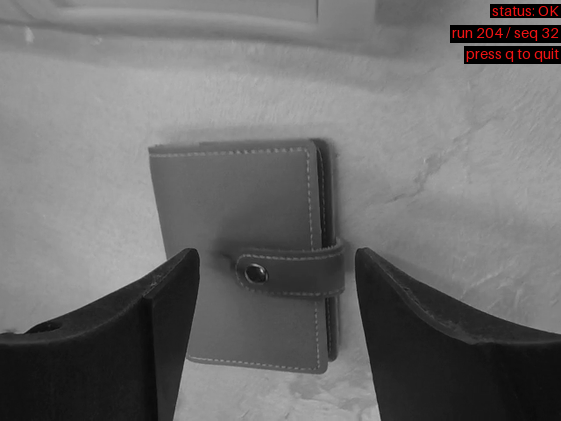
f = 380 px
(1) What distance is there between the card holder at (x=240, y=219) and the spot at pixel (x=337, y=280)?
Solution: 4.6 centimetres
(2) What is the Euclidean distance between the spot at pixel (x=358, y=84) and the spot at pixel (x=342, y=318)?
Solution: 10.3 centimetres
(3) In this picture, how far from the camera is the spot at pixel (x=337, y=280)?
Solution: 15.3 centimetres
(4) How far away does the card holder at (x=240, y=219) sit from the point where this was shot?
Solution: 15.6 centimetres
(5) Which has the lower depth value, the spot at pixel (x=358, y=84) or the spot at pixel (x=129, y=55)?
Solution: the spot at pixel (x=358, y=84)
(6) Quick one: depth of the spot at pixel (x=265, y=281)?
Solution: 15.5 centimetres
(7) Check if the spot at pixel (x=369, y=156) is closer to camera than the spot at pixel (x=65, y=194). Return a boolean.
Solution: true
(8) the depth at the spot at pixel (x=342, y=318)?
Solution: 17.6 centimetres
